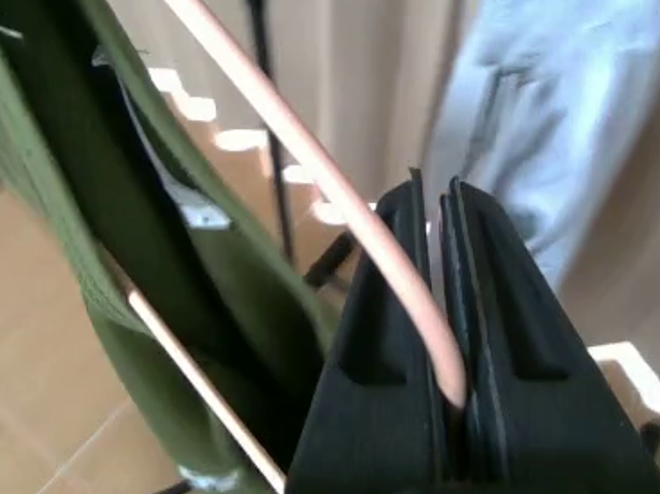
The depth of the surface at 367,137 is 107.4 centimeters.
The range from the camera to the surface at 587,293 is 100.3 centimeters.
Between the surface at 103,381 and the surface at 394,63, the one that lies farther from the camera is the surface at 103,381.
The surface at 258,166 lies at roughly 134.3 centimeters from the camera.
